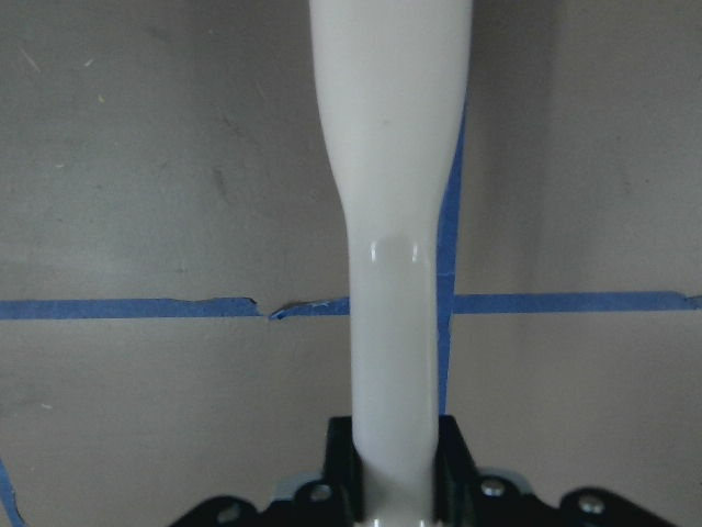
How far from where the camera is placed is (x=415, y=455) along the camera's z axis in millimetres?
137

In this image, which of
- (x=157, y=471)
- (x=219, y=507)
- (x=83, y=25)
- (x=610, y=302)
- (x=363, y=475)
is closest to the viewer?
(x=219, y=507)

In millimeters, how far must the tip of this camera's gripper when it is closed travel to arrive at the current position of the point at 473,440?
118

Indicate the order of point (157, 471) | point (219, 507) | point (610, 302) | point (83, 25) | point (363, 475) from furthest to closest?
point (157, 471) → point (610, 302) → point (83, 25) → point (363, 475) → point (219, 507)

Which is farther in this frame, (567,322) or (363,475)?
(567,322)

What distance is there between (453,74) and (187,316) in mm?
161

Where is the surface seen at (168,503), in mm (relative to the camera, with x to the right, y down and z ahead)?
(-104, 134, 286)

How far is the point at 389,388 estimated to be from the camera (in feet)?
0.447

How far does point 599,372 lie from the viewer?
0.797 feet

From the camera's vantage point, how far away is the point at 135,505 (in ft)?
0.942

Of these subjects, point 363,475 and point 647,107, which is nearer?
point 363,475

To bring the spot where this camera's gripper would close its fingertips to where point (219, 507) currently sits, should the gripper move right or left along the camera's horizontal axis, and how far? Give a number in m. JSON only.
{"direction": "left", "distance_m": 0.040}

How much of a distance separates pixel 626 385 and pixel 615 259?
7.0 cm

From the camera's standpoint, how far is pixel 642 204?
8.13 inches

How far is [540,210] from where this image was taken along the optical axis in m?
0.208

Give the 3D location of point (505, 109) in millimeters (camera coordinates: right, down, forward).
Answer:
(57, -59, 191)

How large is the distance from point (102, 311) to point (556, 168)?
0.675 ft

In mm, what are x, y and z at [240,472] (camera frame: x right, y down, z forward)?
(-60, 112, 275)

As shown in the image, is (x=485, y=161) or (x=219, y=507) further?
(x=485, y=161)

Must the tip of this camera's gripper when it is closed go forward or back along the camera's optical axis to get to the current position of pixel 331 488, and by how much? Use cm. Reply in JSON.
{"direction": "back", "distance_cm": 4.5}

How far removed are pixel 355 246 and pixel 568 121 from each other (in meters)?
0.109

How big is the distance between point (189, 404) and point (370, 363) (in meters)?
0.153

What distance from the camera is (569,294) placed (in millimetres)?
225

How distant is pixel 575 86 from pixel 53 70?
193mm

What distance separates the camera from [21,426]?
263 millimetres

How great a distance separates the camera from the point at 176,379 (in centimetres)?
24.9

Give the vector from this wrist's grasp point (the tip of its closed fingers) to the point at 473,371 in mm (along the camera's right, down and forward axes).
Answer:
(45, -7, 83)
